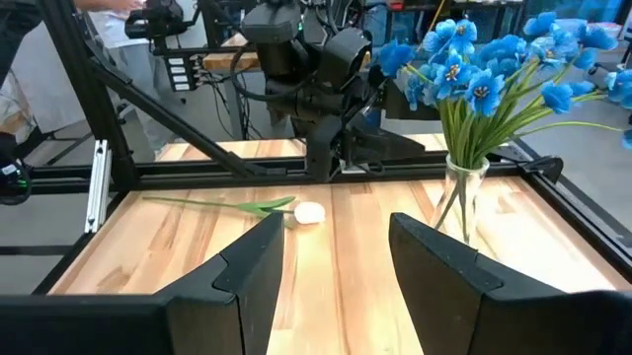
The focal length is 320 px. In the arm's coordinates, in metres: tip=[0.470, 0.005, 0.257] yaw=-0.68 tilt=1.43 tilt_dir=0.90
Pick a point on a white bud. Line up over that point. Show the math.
White bud: at (308, 213)
Where the gripper would land: below the image
Offset right in the image ≈ -0.029 m
Offset up in the image ≈ 0.325 m
Image right, in the arm's axes = (cos(yaw), sin(yaw)) = (cos(-0.68), sin(-0.68)) = (0.778, -0.629)
Image up, in the arm's axes = (-sin(yaw), cos(yaw)) = (0.629, 0.778)
Move = offset right × image right + offset up × image up = -0.029 × (0.778, -0.629) + 0.325 × (0.629, 0.778) = (0.182, 0.271) m
New position = tip + move = (0.470, 0.005) + (0.182, 0.271) = (0.652, 0.276) m
Distance to move = √(0.182² + 0.271²) = 0.326 m
Lined up already (within 0.02 m)? 0.326 ≥ 0.02, so no
